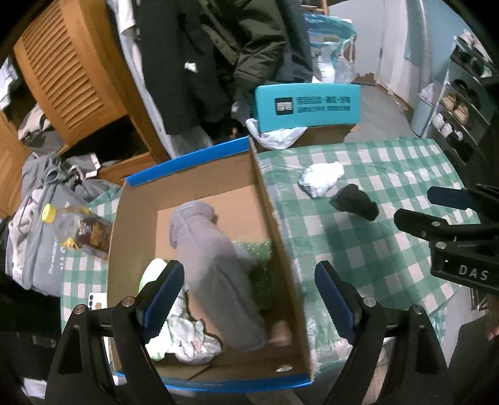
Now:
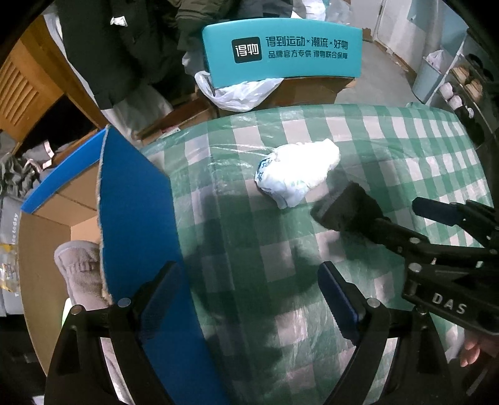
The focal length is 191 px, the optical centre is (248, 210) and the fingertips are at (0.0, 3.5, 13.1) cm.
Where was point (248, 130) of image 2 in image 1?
[291, 158]
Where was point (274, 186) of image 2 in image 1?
[310, 184]
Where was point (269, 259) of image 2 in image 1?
[309, 224]
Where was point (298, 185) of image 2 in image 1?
[322, 183]
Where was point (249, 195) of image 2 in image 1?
[295, 191]
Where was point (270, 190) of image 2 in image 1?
[308, 186]
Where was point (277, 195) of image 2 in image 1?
[312, 188]
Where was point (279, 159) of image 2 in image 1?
[312, 170]
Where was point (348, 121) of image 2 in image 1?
[349, 153]
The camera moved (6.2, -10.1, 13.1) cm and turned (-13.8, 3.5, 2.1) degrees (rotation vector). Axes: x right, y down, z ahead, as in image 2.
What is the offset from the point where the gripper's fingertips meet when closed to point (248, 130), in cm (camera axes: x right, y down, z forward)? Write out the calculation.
In image 1: (291, 158)
Lens distortion: too large to triangulate
Depth by eye ≈ 20.9 cm
Right of the camera ≈ 0.0 cm
Down from the camera ≈ -9.3 cm
From the fingertips = (right, down, depth) - fingertips = (0.0, -9.3, 20.9) - (0.0, 3.5, 13.1) = (0.0, -12.8, 7.8) cm
Would the fingertips close on that exact spot? no
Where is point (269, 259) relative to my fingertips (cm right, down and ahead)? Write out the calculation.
In image 1: (309, 224)
Lens distortion: small
With the camera's turn undone = (309, 224) rotated by (13.8, -3.5, -2.1) degrees = (297, 176)
Disparity in y = 176 - 259 = -83 px
Pixels from centre = 176 - 210 = -34 px
Depth = (focal length * move down - pixels from centre * move ahead) / disparity = (191 * (-10.1) - (-34) * 13.1) / (-83) = (-1929.1 - (-445.4)) / (-83) = -1483.7 / (-83) = 17.9 cm
Right of the camera ≈ 2.0 cm
Down from the camera ≈ 4.8 cm
From the fingertips = (right, down, depth) - fingertips = (2.0, 4.8, 17.9) - (0.0, 3.5, 13.1) = (2.0, 1.3, 4.8) cm
Would the fingertips close on that exact spot? no
